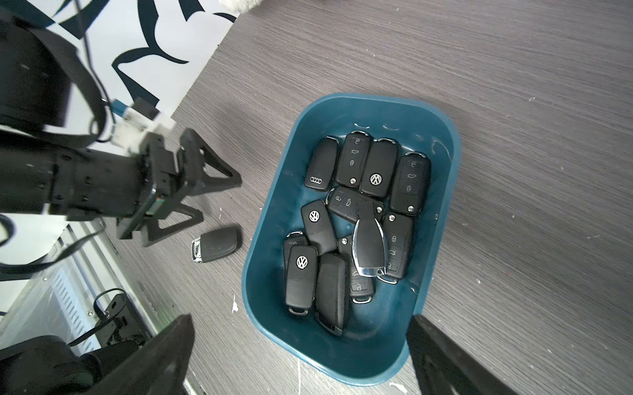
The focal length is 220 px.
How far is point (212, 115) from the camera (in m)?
0.400
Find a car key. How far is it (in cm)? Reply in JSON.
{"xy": [215, 244], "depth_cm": 31.5}
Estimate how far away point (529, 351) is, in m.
0.197
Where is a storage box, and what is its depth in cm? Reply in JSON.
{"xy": [342, 359], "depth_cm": 20.4}
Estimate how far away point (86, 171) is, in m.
0.177
